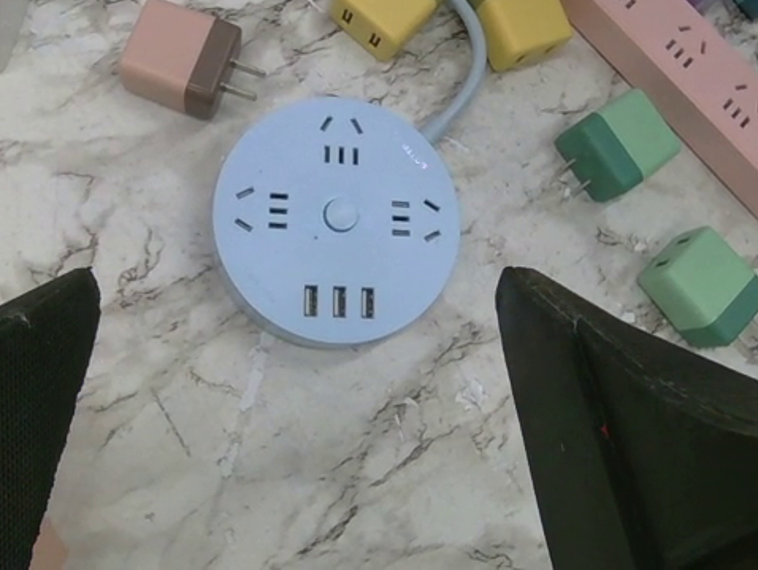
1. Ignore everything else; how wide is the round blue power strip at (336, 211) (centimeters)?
I'd say 11 centimeters.
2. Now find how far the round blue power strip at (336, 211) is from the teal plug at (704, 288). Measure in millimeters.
I'd say 179 millimeters.
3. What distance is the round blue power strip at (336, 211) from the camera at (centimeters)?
Estimated at 29 centimeters.
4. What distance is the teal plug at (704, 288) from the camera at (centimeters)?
32 centimeters or so.
